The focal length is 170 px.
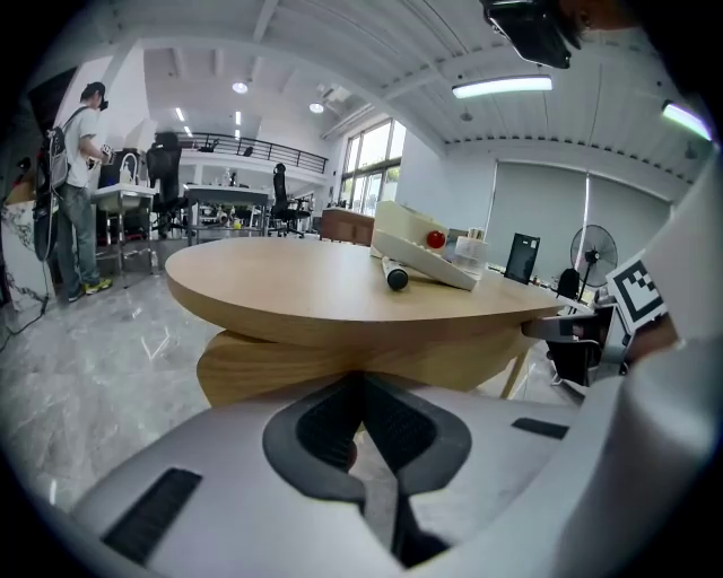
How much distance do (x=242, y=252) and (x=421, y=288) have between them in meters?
0.207

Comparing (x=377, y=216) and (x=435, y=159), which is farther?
(x=435, y=159)

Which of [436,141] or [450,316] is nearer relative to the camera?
[450,316]

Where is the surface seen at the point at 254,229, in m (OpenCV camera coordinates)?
(-1.025, -0.583, 1.467)

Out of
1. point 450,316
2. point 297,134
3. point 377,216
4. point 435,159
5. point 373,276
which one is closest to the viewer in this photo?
point 450,316

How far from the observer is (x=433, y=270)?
17.0 cm

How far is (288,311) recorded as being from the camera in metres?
0.072

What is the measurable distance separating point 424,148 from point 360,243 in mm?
3431

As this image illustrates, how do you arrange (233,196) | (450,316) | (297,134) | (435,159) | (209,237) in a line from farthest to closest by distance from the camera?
(297,134), (435,159), (209,237), (233,196), (450,316)

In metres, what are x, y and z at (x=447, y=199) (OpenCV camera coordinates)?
(1.857, -1.924, 3.176)

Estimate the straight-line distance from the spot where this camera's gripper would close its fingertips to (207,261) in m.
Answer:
0.167

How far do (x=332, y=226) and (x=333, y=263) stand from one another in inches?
74.56

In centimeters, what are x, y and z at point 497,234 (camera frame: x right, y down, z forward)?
(261.1, -105.7, 268.1)

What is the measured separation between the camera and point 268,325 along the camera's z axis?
70 millimetres

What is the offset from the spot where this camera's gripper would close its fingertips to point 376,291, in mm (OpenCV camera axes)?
(3, -52, 8)

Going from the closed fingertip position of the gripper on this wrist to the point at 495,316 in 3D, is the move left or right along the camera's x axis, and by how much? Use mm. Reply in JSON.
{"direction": "right", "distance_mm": 103}

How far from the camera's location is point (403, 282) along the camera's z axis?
0.124 metres

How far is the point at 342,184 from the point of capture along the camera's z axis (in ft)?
20.225

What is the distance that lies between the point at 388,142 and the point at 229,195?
5504 mm

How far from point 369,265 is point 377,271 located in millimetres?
31

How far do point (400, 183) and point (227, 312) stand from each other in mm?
4943

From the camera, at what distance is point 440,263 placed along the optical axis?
16.8 centimetres

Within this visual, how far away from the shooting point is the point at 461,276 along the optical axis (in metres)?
0.174

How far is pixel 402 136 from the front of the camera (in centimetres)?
405.7

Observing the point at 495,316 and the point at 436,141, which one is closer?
the point at 495,316

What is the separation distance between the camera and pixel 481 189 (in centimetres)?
264.7

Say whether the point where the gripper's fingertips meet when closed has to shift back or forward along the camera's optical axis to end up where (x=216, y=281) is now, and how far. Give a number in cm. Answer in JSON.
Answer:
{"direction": "back", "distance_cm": 2.3}
